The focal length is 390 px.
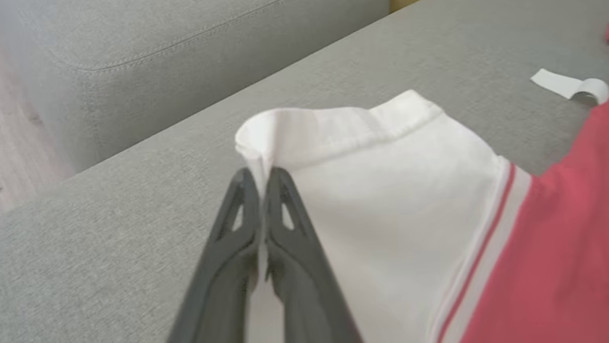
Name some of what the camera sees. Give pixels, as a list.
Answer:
- sleeve (380, 184)

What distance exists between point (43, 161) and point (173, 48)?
19.10 inches

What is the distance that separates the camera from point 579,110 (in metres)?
0.32

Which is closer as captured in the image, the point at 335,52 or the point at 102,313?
the point at 102,313

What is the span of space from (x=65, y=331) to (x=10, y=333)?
3.3 cm

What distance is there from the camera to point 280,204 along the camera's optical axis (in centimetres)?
8.9

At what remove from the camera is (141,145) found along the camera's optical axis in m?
0.32

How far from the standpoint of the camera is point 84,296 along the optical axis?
8.48 inches

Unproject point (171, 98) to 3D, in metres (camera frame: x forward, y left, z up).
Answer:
(0.463, 0.164, 0.090)

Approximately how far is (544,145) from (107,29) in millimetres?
457

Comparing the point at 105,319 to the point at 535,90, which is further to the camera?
the point at 535,90

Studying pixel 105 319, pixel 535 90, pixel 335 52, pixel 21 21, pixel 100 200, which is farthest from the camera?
pixel 21 21

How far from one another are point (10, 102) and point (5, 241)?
0.80 m

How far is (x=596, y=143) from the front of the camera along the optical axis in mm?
274

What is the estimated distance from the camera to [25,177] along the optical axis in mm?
707

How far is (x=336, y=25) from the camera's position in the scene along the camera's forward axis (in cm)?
60.2

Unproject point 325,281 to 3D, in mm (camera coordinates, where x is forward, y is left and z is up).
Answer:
(72, -4, -20)

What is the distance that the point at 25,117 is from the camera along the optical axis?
0.81 meters
